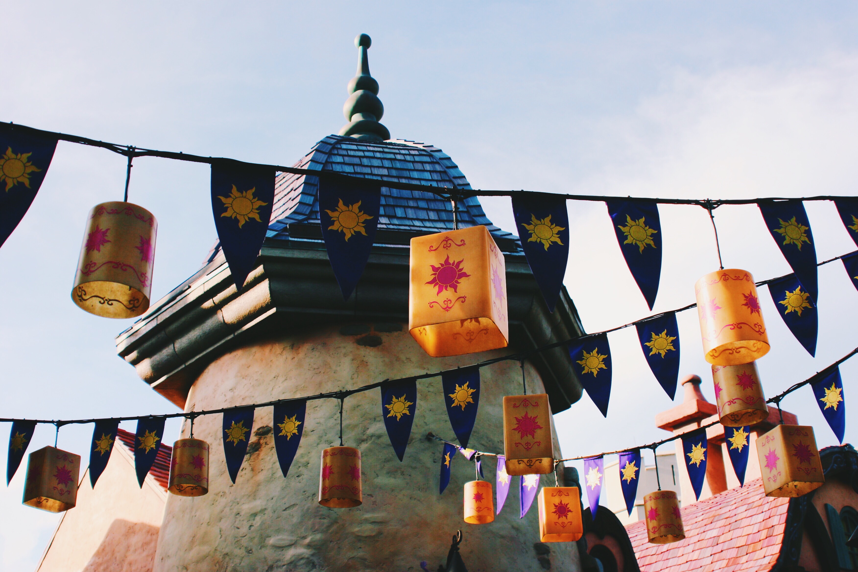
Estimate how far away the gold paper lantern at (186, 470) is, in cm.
514.5
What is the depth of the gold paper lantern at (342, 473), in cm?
480.1
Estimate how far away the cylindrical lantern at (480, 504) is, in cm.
534.4
